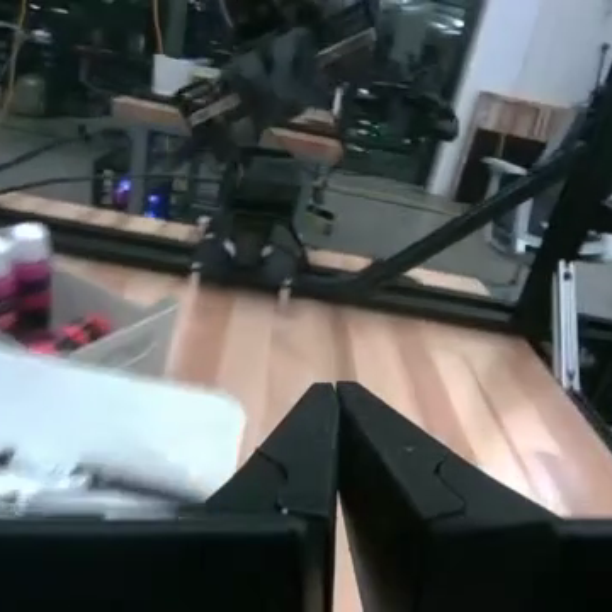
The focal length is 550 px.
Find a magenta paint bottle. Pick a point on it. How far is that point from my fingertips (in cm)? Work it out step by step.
Where the fingertips would meet: at (342, 407), depth ≈ 11.0 cm
Magenta paint bottle: at (33, 269), depth ≈ 43.6 cm
Ahead = object depth - fingertip depth = 43.6 - 11.0 = 32.6 cm
Right of the fingertips ≈ -21.5 cm
Down from the fingertips ≈ -5.2 cm
Total distance = sqrt(ahead^2 + right^2 + down^2) = sqrt(32.6^2 + (-21.5)^2 + (-5.2)^2) = 39.4 cm
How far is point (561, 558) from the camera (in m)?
0.035
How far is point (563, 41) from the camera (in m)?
3.796
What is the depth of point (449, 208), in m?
4.237
